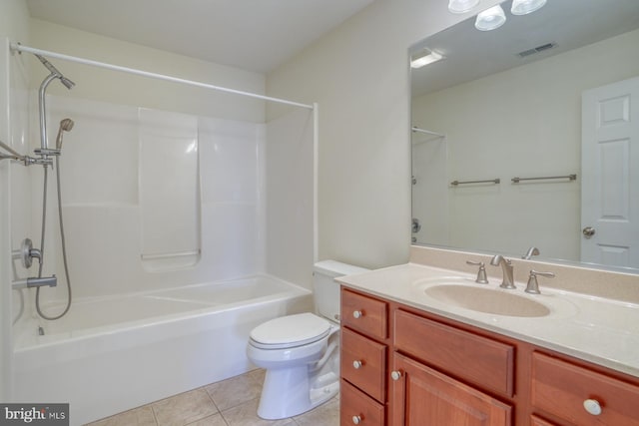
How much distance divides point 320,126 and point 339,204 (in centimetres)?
63

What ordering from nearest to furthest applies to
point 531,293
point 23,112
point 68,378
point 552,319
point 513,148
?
point 552,319 → point 531,293 → point 513,148 → point 68,378 → point 23,112

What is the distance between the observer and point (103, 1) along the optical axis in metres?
1.90

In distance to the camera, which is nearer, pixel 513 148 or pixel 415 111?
pixel 513 148

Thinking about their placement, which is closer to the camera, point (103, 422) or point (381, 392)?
point (381, 392)

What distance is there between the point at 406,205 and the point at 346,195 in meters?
0.51

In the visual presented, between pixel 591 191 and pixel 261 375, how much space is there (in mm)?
2059

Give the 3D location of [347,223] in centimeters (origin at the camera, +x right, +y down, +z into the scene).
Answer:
(20, 8, 210)

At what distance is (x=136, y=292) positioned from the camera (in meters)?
2.44

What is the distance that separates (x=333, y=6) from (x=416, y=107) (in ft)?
2.94

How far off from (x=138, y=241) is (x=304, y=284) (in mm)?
1388

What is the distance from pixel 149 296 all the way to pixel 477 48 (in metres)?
2.77

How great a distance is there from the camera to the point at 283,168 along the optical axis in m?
2.75

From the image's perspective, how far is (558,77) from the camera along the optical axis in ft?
3.84

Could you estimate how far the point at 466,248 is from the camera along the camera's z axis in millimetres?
1465

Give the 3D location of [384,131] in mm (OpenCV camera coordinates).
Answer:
(388, -485, 1797)

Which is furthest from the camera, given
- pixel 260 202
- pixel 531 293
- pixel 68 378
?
pixel 260 202

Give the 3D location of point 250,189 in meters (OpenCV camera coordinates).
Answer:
(-0.68, -0.24, 2.99)

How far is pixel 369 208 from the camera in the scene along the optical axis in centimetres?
192

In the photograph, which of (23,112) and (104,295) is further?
(104,295)

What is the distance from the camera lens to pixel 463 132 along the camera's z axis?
1.49 m

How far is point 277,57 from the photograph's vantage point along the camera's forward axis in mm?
2660

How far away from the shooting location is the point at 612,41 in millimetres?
1044
